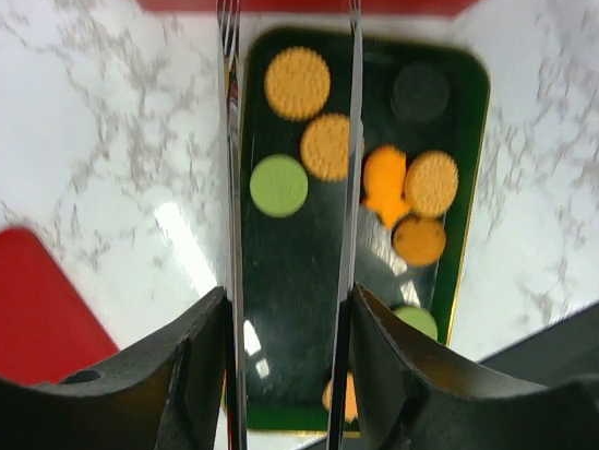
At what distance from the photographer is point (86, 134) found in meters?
0.315

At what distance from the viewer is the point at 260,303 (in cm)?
34.6

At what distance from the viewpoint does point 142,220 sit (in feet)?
1.080

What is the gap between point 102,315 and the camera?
33.6cm

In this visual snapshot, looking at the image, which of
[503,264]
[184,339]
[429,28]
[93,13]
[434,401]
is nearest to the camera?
[434,401]

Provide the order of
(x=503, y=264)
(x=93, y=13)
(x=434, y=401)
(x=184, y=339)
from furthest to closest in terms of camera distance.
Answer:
(x=503, y=264)
(x=93, y=13)
(x=184, y=339)
(x=434, y=401)

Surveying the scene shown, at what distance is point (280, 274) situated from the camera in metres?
0.344

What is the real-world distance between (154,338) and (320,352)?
0.280 m

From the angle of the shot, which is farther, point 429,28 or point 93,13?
point 429,28

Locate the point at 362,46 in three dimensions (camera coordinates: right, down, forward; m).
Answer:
(0.046, -0.130, 0.318)

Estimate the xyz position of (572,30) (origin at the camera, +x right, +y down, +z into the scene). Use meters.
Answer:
(0.217, -0.155, 0.346)

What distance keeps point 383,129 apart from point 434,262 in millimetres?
118

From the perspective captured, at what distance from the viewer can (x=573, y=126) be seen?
14.08 inches

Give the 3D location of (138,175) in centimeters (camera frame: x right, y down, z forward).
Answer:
(-12.3, -3.8, 32.4)

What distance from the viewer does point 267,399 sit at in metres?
0.360

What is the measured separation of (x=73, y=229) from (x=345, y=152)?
0.216 m

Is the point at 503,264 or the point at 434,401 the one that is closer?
the point at 434,401

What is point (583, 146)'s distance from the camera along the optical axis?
14.23 inches

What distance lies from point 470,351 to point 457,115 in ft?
0.669

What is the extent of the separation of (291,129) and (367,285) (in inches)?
5.50

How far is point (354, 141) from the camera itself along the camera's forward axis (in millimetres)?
319

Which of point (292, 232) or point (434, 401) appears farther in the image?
point (292, 232)

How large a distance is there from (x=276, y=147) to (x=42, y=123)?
0.568ft
